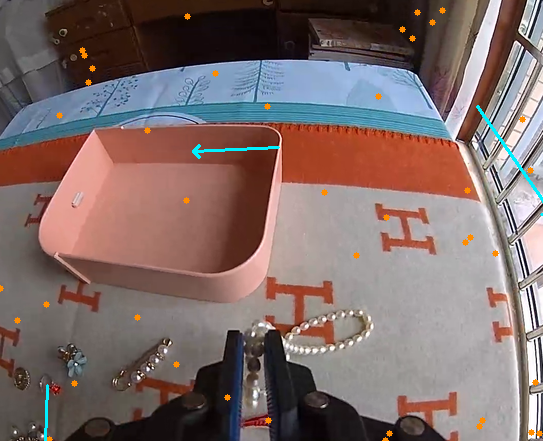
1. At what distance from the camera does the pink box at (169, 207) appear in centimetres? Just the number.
25.4
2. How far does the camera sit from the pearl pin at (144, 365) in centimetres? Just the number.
17.7
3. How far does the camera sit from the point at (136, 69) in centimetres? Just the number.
102.2
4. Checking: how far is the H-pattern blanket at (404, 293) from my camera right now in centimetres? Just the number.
20.5
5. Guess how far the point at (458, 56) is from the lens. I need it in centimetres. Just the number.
46.4
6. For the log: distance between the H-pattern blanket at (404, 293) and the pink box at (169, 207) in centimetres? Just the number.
19.8
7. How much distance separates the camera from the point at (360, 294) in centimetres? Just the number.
20.7
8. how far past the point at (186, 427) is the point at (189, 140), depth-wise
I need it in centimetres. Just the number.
19.1
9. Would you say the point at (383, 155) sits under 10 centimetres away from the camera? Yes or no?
No.
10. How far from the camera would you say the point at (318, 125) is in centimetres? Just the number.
30.2
